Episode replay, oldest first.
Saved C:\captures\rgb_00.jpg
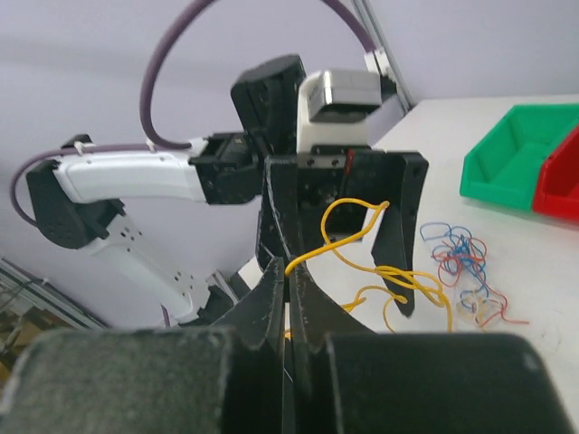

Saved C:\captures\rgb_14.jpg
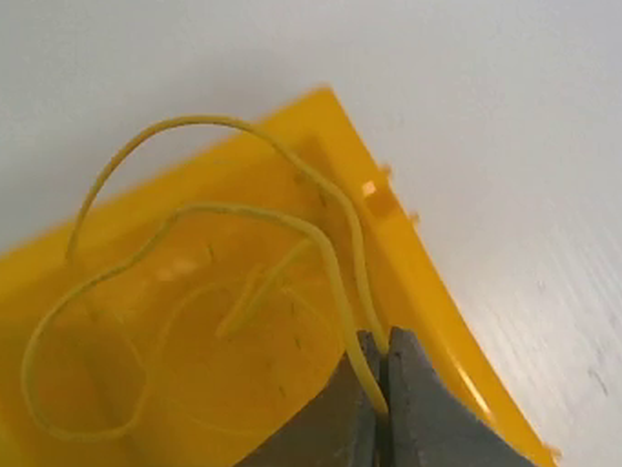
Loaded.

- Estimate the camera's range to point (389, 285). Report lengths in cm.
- approximately 19.0 centimeters
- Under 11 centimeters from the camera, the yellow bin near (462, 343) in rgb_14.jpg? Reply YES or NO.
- NO
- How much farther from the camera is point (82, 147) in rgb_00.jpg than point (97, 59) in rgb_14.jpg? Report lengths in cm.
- 14.4 centimeters
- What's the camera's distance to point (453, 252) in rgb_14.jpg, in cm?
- approximately 26.1 centimeters
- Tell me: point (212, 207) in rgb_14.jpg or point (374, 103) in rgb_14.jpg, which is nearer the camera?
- point (212, 207) in rgb_14.jpg
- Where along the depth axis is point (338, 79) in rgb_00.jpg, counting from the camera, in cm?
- approximately 22.5 centimeters
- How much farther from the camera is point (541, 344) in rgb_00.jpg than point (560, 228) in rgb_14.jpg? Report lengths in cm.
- 13.6 centimeters
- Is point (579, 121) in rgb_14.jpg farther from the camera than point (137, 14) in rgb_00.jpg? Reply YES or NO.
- NO
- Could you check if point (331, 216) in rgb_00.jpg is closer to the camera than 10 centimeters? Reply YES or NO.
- NO
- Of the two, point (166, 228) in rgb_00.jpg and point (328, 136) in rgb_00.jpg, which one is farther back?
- point (166, 228) in rgb_00.jpg
